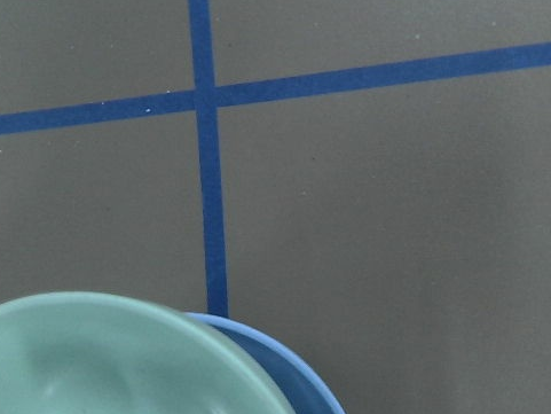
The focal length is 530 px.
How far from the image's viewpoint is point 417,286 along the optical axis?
8.98 inches

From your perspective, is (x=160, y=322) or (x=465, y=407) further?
(x=465, y=407)

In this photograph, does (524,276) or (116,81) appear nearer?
(524,276)

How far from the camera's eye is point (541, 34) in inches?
9.01

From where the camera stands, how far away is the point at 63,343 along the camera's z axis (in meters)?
0.187

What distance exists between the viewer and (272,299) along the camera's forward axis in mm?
238

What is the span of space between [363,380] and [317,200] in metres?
0.082

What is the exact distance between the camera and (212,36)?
25.4 cm

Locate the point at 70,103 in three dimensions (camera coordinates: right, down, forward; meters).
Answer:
(-0.101, -0.051, 0.264)

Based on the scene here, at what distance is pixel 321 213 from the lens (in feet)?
0.781

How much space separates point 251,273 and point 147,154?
7.6cm

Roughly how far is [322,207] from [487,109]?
8.2 centimetres

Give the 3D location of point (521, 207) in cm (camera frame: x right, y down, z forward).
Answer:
(10.4, 0.0, 22.4)

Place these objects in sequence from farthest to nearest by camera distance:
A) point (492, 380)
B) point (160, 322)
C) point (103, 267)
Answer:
point (103, 267)
point (492, 380)
point (160, 322)

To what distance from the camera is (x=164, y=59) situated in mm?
257

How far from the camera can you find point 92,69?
0.263m

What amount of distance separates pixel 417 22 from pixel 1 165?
8.35 inches

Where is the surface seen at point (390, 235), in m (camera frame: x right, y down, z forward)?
(0.050, 0.013, 0.232)

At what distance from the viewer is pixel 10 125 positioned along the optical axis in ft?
0.881

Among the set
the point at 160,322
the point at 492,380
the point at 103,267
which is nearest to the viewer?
the point at 160,322

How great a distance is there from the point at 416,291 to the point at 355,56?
10.8 cm

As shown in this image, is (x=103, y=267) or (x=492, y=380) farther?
(x=103, y=267)

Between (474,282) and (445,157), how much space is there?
2.18 inches
